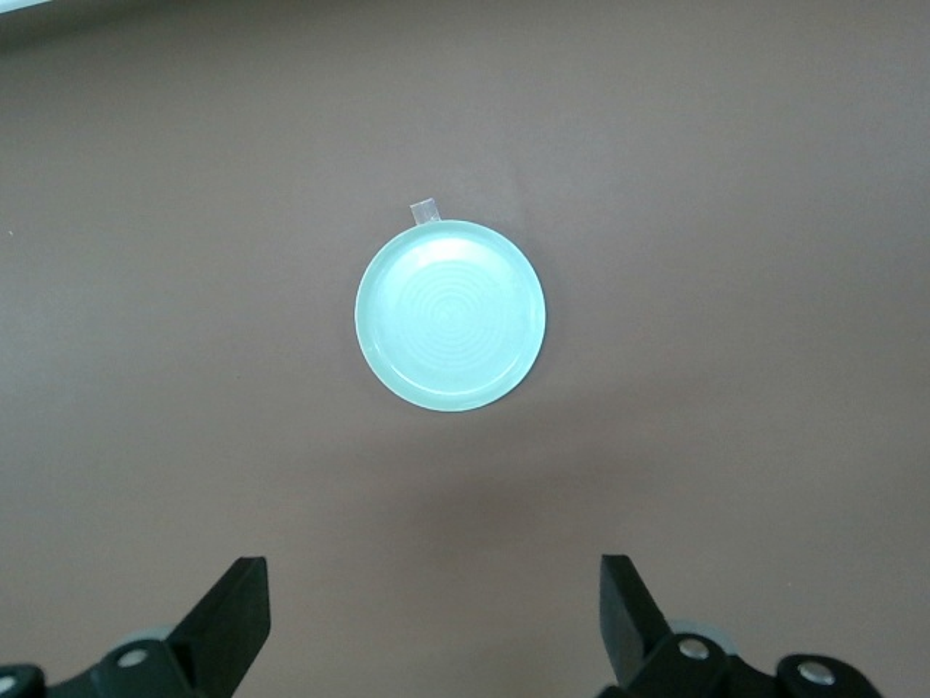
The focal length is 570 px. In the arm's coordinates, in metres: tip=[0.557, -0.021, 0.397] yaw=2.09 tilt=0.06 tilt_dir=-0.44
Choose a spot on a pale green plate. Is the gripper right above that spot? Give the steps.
Pale green plate: at (452, 314)
Spot straight below the gripper: (480, 367)
Offset right in the image ≈ -0.026 m
Offset up in the image ≈ 0.053 m
Image right, in the arm's axes = (cos(yaw), sin(yaw)) = (cos(2.09), sin(2.09)) = (-0.496, 0.868)
Image up, in the arm's axes = (-sin(yaw), cos(yaw)) = (-0.868, -0.496)
Move = offset right · image right + offset up · image up = -0.026 · (-0.496, 0.868) + 0.053 · (-0.868, -0.496) = (-0.033, -0.049) m
Goal = tip + move = (0.557, -0.021) + (-0.033, -0.049) = (0.524, -0.070) m
Length of the move = √((-0.033)² + (-0.049)²) = 0.059 m
Lined up (within 0.02 m)? 0.059 ≥ 0.02, so no
